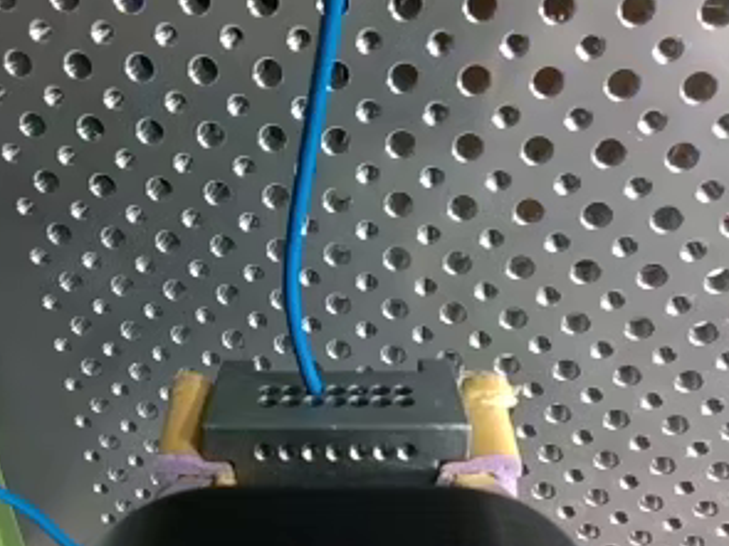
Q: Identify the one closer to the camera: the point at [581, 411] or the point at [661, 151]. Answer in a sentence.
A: When the point at [581, 411] and the point at [661, 151] are compared by distance to the camera, the closer is the point at [661, 151].
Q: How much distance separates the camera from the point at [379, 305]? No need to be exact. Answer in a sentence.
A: The image puts the point at [379, 305] at a depth of 258 mm.
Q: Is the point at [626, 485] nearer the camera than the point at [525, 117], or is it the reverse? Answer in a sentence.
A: Weighing the point at [626, 485] against the point at [525, 117] for camera distance, the nearer is the point at [525, 117].
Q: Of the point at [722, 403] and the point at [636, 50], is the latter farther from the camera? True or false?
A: False.
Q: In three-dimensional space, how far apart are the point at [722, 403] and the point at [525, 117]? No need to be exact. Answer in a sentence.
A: The vector from the point at [722, 403] to the point at [525, 117] has a length of 128 mm.
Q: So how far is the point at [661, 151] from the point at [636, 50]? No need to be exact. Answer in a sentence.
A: As the crow flies, the point at [661, 151] to the point at [636, 50] is 31 mm.
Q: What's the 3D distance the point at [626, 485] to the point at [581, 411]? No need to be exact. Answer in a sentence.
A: The point at [626, 485] and the point at [581, 411] are 42 mm apart.
